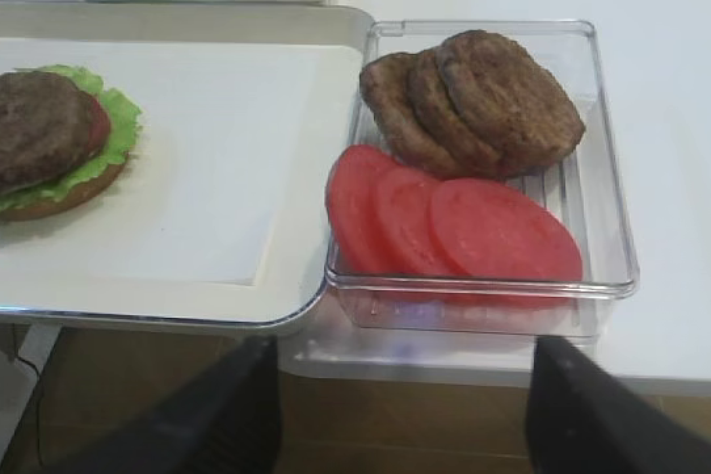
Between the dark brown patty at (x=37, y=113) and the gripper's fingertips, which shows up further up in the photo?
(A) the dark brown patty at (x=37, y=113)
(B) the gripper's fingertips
(A) the dark brown patty at (x=37, y=113)
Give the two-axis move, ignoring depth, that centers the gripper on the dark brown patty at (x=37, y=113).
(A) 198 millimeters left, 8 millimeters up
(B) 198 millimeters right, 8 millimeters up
(A) 198 millimeters left, 8 millimeters up
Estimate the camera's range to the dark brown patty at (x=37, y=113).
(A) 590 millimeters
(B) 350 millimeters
(B) 350 millimeters
